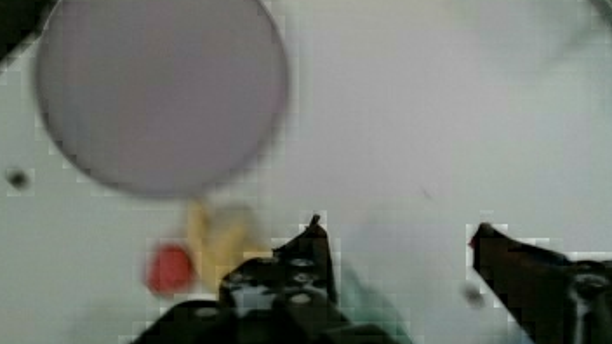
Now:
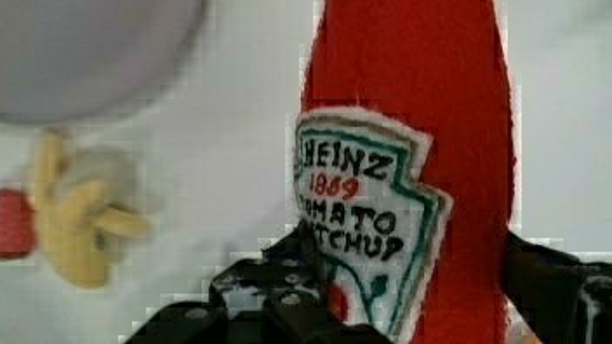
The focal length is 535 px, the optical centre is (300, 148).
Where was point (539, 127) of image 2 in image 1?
[373, 59]
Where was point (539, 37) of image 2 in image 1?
out of view
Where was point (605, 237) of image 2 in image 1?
[425, 127]
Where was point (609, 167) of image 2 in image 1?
[423, 79]
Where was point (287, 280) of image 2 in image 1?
on the gripper
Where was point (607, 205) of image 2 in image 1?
[424, 105]
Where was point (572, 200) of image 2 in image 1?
[401, 106]
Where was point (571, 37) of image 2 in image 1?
out of view
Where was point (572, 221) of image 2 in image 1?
[402, 120]
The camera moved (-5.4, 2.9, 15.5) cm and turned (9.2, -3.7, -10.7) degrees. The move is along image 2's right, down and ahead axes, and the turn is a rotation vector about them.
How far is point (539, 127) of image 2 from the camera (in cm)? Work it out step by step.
In image 1: (373, 59)
Lens distortion: small
Without the rotation = (373, 59) rotated by (-9.2, 3.7, 10.7) degrees = (415, 163)
Disparity in x = 415 - 539 = -124 px
Pixels from centre = 415 - 300 = 115 px
Depth = (focal length * move right - pixels from centre * move ahead) / disparity = (535 * (-5.4) - 115 * 15.5) / (-124) = (-2889 - 1782.5) / (-124) = -4671.5 / (-124) = 37.7 cm
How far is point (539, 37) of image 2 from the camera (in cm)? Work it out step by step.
In image 1: out of view, so can't triangulate
Depth by eye ~ 39.2 cm
